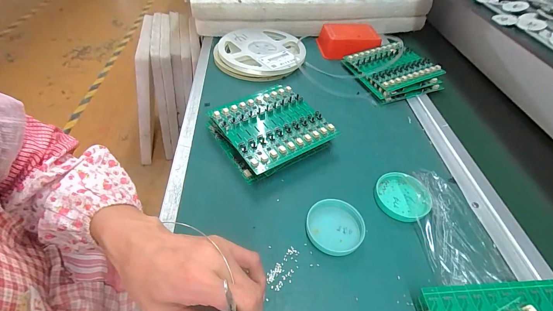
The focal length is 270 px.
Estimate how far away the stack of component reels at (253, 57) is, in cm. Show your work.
Endpoints: (213, 54), (306, 54)
Real size ≈ 19.1 cm
Apparent size = 306 - 213 = 93 px
Distance = focal length * real size / apparent size = 270 * 19.1 / 93 = 55.5 cm
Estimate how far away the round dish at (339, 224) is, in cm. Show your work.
Endpoints: (305, 227), (365, 227)
Real size ≈ 6.9 cm
Apparent size = 365 - 305 = 60 px
Distance = focal length * real size / apparent size = 270 * 6.9 / 60 = 31.1 cm
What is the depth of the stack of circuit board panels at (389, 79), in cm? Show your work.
Endpoints: (342, 60), (443, 87)
Real size ≈ 20.4 cm
Apparent size = sqrt((443 - 342)^2 + (87 - 60)^2) = 105 px
Distance = focal length * real size / apparent size = 270 * 20.4 / 105 = 52.5 cm
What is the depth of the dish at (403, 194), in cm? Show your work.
Endpoints: (374, 198), (431, 198)
Real size ≈ 7.3 cm
Apparent size = 431 - 374 = 57 px
Distance = focal length * real size / apparent size = 270 * 7.3 / 57 = 34.6 cm
